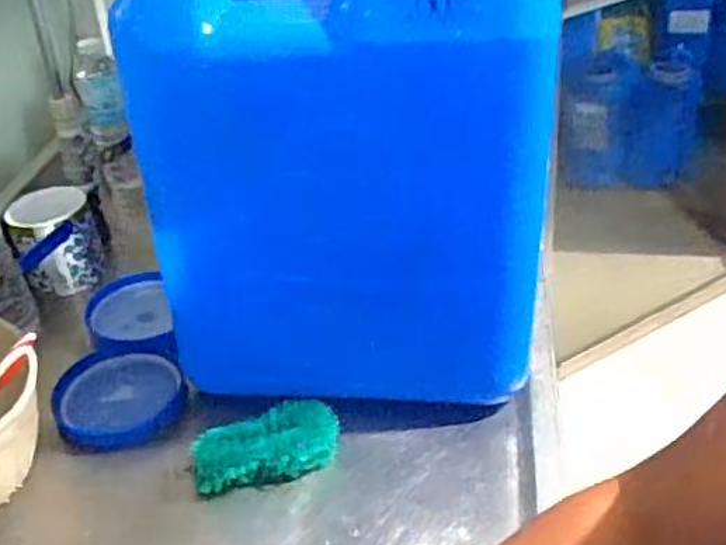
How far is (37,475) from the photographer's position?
70.1 centimetres

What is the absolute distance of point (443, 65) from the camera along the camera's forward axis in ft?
1.78

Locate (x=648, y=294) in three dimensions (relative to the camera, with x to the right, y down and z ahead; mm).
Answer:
(761, 57, 2206)

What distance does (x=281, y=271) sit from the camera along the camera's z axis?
651 mm

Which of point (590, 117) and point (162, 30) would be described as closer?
point (162, 30)

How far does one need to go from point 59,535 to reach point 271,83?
1.307 feet

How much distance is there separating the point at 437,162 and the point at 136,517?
37.5cm

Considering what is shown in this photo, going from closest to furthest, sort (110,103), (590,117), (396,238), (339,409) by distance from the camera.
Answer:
(396,238), (339,409), (110,103), (590,117)

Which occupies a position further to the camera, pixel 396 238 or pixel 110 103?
pixel 110 103

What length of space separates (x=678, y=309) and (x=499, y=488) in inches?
66.56

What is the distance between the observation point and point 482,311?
0.69 metres

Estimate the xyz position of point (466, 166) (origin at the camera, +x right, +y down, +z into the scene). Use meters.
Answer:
(0.077, -0.079, 0.601)

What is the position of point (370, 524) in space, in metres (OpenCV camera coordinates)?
(0.005, 0.199, 0.649)

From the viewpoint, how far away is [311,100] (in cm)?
55.7

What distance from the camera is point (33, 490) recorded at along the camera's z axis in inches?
27.16

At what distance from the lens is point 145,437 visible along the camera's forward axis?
727 mm

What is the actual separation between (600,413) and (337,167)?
163.6cm

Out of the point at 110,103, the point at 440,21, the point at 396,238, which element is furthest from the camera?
the point at 110,103

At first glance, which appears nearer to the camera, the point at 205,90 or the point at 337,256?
the point at 205,90

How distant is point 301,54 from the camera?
0.55m

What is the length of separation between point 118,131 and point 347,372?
508mm

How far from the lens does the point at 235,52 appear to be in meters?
0.55

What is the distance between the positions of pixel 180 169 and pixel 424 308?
0.754ft
